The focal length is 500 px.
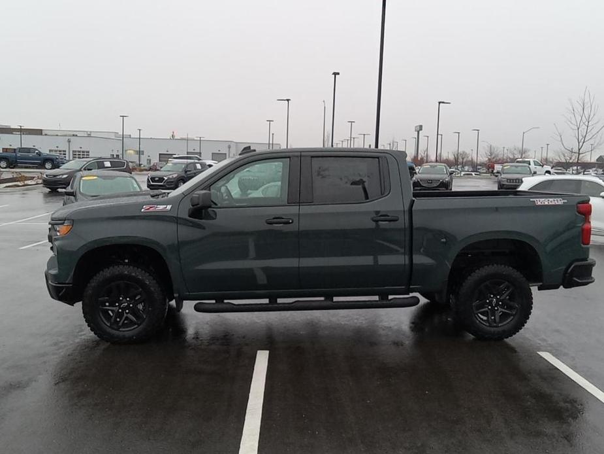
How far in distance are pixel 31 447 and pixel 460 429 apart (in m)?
2.93

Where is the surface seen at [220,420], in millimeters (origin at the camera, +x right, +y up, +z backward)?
(-598, -1413, -3695)

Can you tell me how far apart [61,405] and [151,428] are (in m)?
0.88

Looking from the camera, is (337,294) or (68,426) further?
(337,294)

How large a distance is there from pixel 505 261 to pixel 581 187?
9.28 m

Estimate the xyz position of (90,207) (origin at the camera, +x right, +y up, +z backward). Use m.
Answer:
(-2.12, 0.20, -5.06)

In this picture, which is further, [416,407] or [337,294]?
[337,294]

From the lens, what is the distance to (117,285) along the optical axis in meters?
5.11

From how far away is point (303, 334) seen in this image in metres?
5.61

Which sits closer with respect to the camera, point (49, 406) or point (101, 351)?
point (49, 406)

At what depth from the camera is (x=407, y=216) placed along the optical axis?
5.12 metres

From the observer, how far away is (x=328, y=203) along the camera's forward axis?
5109 millimetres

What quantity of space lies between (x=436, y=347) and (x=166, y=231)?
3.02 m

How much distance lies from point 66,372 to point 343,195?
122 inches

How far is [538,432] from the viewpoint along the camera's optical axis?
11.8 ft

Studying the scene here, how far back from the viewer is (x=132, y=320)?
5.18 metres

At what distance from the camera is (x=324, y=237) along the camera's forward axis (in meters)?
5.03

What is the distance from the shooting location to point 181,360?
4.83 meters

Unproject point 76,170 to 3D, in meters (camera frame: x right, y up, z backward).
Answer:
(-11.80, 2.96, -26.44)

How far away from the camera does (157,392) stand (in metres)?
4.17

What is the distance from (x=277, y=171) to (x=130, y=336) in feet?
7.35
